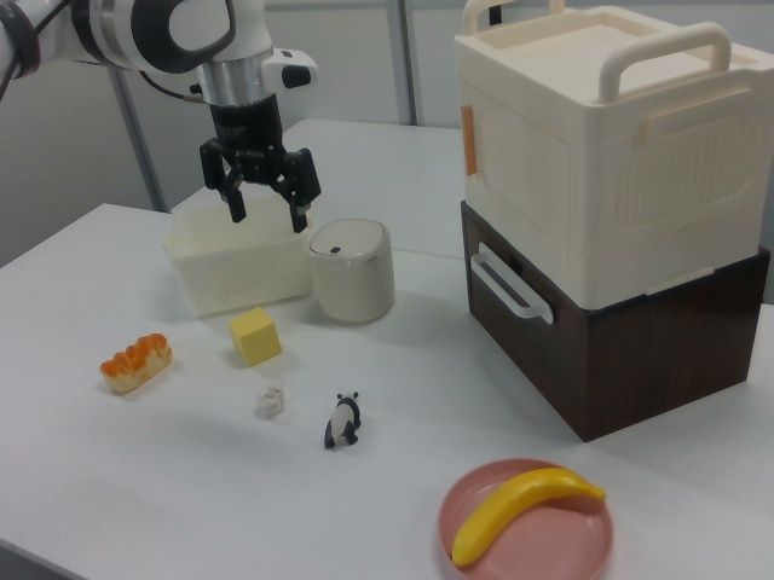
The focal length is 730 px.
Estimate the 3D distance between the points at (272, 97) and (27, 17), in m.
0.255
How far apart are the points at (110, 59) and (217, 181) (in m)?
0.221
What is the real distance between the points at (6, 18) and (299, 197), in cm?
34.0
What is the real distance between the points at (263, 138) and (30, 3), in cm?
25.6
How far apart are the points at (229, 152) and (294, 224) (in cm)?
11.3
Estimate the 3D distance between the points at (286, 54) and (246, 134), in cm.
9.8
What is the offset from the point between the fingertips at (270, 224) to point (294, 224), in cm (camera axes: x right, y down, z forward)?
3.4, 0.3, -3.4
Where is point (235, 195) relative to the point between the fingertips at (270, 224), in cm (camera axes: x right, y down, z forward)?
-4.3, -3.6, -0.2
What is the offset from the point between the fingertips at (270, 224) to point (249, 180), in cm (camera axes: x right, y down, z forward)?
-1.8, -4.8, -4.1
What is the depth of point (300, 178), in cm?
83.7
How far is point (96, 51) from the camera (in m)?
0.714
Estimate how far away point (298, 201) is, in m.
0.863
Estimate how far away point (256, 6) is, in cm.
75.3
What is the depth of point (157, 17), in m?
0.660
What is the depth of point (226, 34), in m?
0.715
